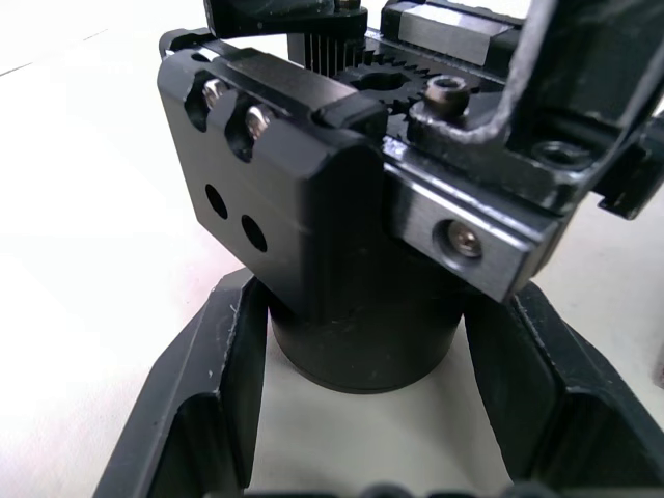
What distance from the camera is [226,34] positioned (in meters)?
0.07

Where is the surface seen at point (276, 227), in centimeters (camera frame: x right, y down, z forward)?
(-0.8, -0.3, 5.8)

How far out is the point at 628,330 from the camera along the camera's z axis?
10.3cm

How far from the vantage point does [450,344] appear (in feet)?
0.31

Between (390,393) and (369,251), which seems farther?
(390,393)

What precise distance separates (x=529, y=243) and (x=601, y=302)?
0.259ft

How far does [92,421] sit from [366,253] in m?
0.07

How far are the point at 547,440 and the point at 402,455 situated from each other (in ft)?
0.11

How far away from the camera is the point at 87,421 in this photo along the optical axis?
8.8cm

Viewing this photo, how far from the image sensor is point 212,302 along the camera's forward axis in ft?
0.23

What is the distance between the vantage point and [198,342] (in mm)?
63

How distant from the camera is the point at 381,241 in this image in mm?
62

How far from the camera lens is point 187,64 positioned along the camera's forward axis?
0.06 metres

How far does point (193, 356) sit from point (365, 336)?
0.03m

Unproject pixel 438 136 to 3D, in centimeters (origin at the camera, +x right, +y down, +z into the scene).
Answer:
(1.5, -1.5, 5.4)

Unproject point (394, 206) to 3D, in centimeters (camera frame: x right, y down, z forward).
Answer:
(1.0, -0.6, 5.8)

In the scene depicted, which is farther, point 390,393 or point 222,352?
point 390,393

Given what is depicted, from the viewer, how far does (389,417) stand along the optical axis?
0.09m

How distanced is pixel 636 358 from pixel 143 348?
125mm

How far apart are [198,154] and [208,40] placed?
0.02 meters
